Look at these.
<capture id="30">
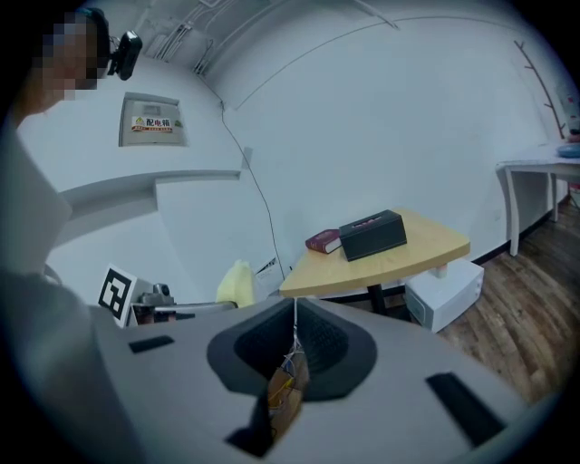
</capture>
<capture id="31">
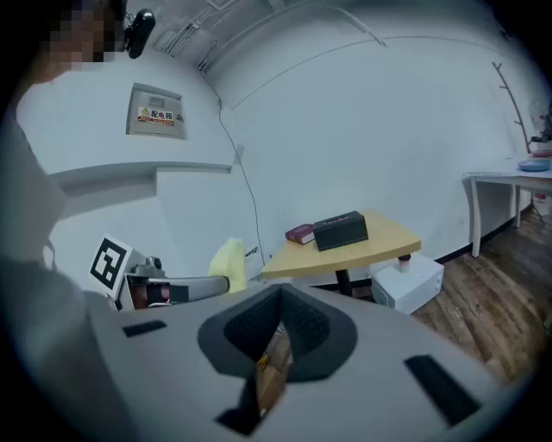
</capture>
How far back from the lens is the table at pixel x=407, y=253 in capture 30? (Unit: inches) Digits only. 12.2
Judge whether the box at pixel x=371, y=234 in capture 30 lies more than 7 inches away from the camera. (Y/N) Y
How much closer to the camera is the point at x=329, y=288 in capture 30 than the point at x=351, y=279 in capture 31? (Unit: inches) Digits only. 26.2
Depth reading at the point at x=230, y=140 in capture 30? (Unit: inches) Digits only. 40.0
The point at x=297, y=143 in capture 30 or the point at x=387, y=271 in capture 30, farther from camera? point at x=297, y=143 in capture 30
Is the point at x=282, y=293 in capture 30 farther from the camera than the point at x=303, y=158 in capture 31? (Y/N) N
